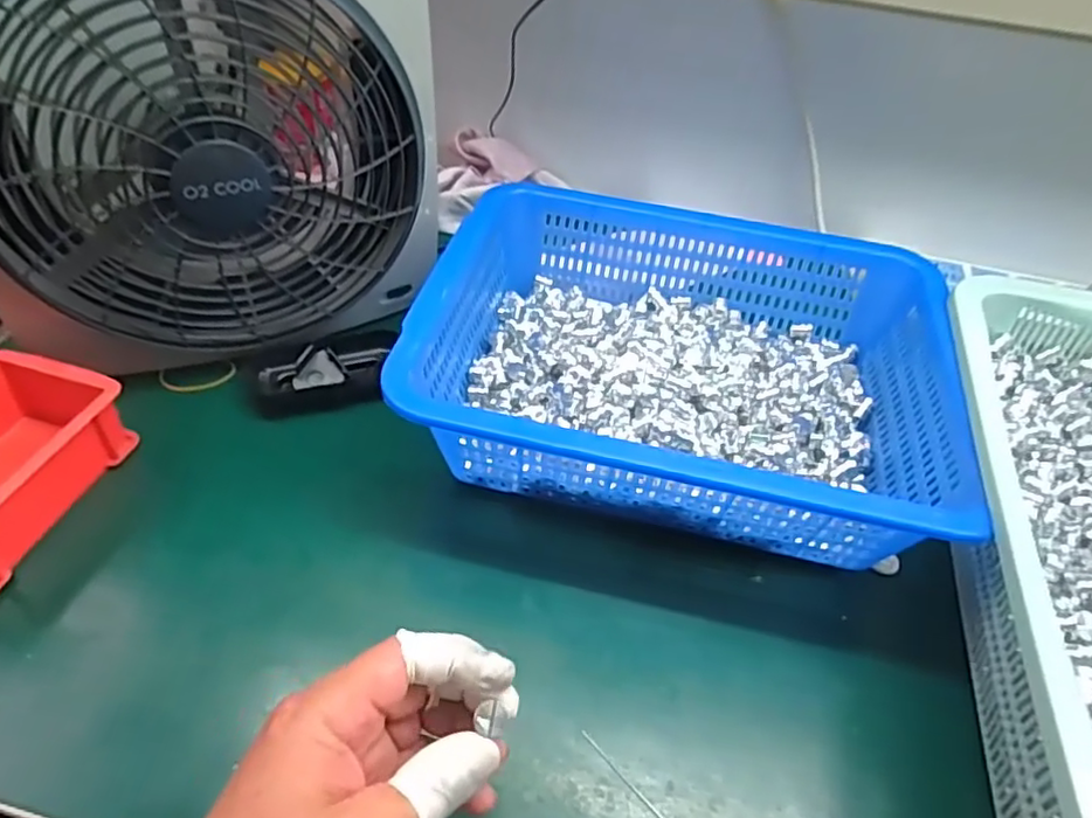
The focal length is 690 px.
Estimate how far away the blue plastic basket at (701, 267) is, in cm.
47.5
